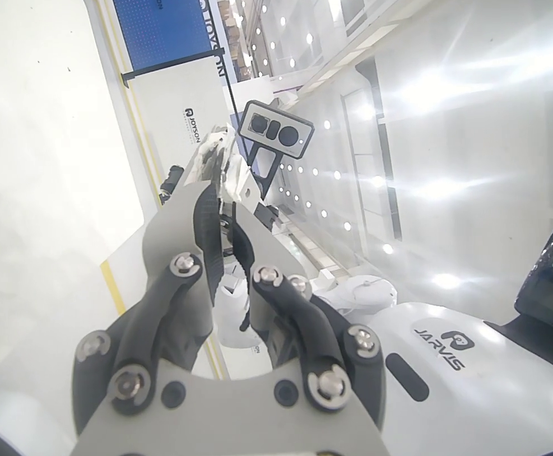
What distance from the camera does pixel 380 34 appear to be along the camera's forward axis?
354.0cm

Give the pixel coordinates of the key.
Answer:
(227, 215)

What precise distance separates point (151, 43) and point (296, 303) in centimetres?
348.7

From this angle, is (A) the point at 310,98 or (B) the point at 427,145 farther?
(A) the point at 310,98

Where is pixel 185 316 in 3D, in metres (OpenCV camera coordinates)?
(-0.030, 0.029, 0.086)

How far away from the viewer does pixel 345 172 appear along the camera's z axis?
5640mm

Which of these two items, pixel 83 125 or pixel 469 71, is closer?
pixel 83 125

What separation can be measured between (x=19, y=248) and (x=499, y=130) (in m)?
3.665

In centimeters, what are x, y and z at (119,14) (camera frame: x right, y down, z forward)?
(-166.0, -229.4, 243.9)

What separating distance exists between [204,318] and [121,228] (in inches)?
22.74

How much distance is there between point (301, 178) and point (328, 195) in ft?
4.291

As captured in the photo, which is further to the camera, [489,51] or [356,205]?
[356,205]

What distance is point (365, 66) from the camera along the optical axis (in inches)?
162.14

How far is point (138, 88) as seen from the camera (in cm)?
271.4

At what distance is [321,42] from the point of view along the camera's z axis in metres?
4.690

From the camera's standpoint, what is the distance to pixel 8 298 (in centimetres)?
24.0

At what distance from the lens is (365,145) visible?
187.42 inches

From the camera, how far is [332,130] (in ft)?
18.130
